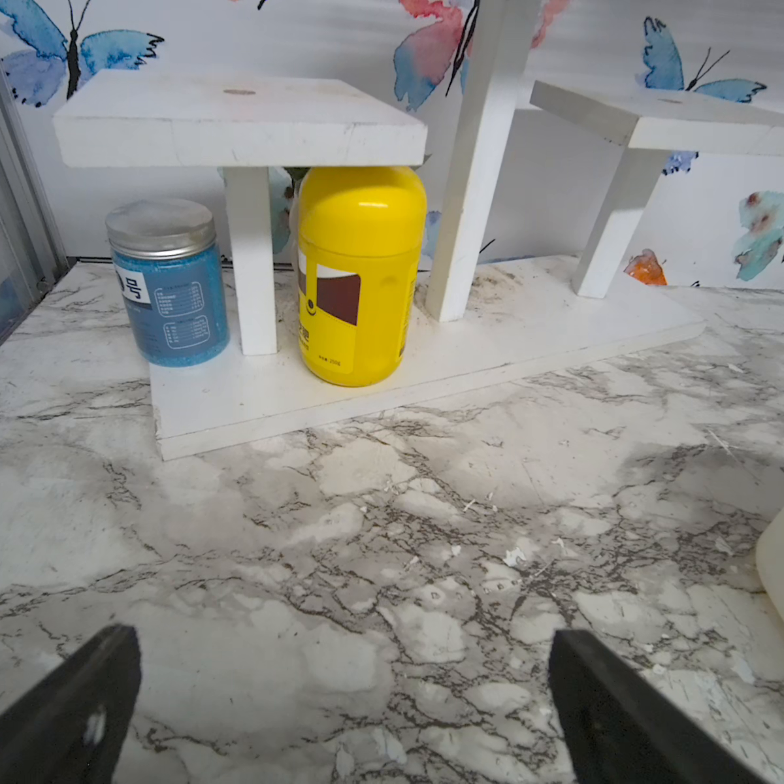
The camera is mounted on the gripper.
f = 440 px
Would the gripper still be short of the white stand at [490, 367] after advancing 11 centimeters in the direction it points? yep
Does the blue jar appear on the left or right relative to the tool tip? left
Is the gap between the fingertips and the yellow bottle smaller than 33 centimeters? yep
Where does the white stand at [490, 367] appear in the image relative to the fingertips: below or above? above
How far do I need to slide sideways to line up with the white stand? right by 11 centimeters
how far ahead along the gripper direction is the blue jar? roughly 20 centimeters
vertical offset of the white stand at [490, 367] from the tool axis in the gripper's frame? down by 4 centimeters
